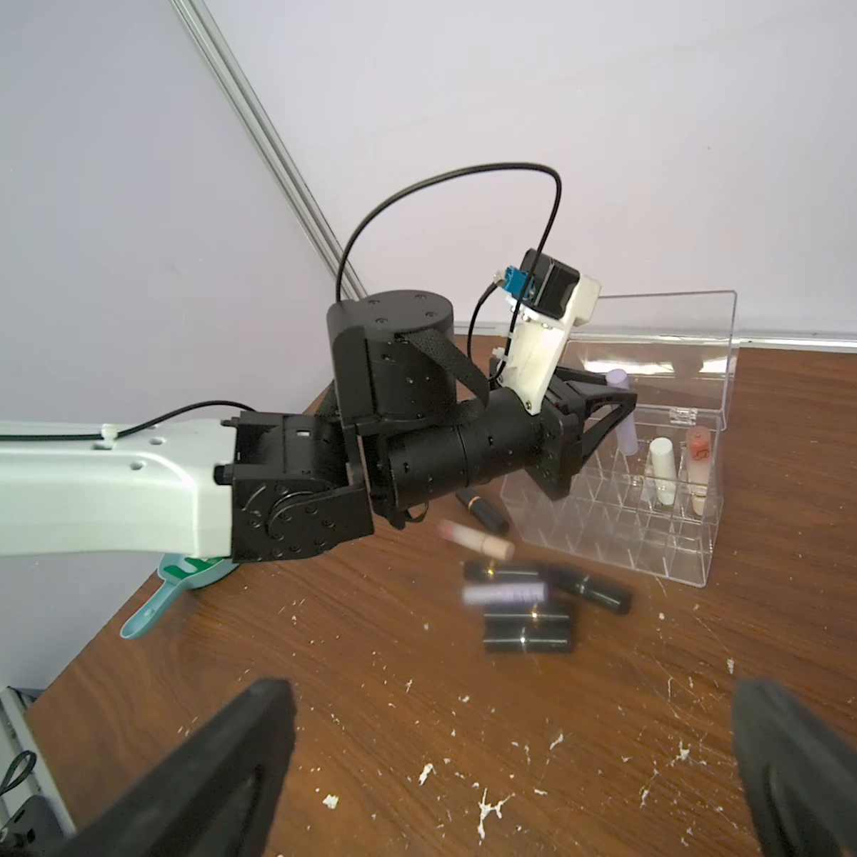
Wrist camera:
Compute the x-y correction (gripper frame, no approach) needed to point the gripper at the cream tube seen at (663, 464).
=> Right: 14.5 cm; down: 12.1 cm.
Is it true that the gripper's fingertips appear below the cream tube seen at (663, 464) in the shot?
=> Yes.
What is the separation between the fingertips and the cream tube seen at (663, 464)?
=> 35.2 cm.
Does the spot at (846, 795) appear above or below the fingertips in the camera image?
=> Below.
